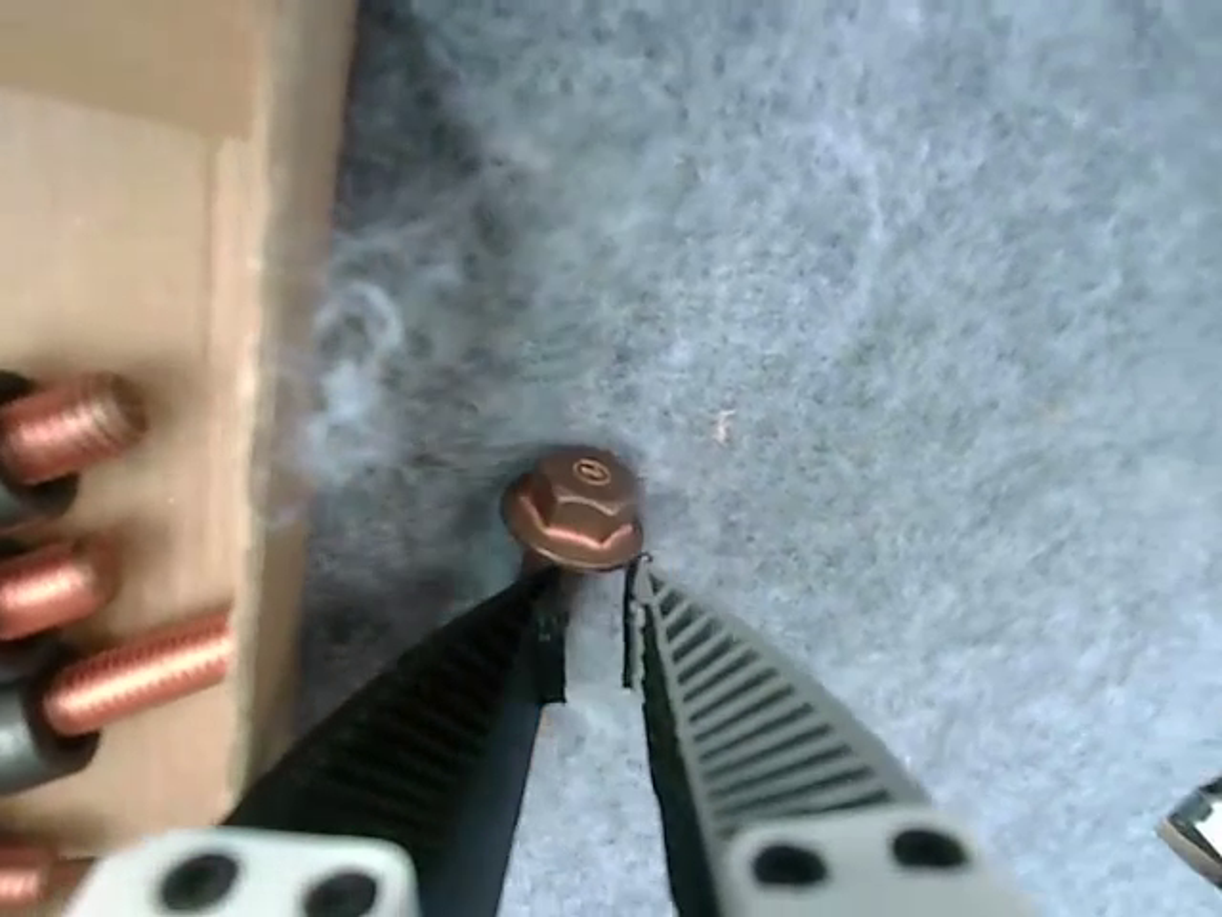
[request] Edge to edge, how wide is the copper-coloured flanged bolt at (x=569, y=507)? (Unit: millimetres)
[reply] Somewhere near 18 mm.
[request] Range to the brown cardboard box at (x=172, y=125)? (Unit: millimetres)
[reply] 85 mm or so.
